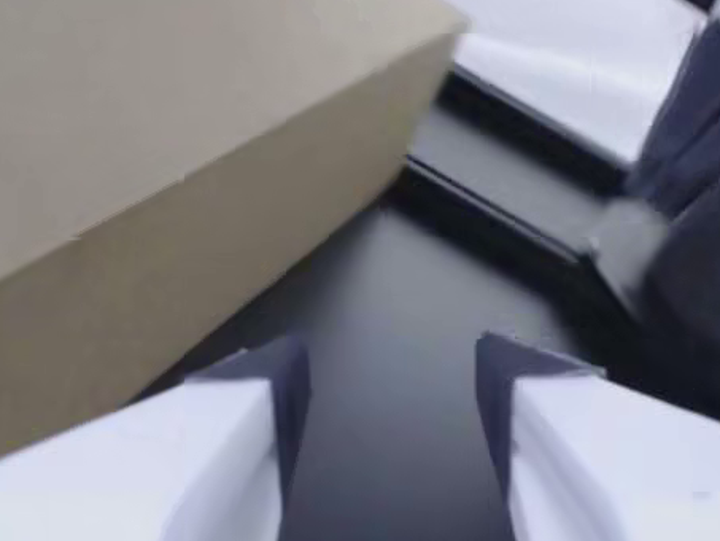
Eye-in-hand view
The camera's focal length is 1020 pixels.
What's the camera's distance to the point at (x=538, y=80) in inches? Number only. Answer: 33.4
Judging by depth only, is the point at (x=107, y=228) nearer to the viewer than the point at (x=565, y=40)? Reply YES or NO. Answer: YES
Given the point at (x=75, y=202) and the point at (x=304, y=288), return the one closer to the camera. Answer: point at (x=75, y=202)
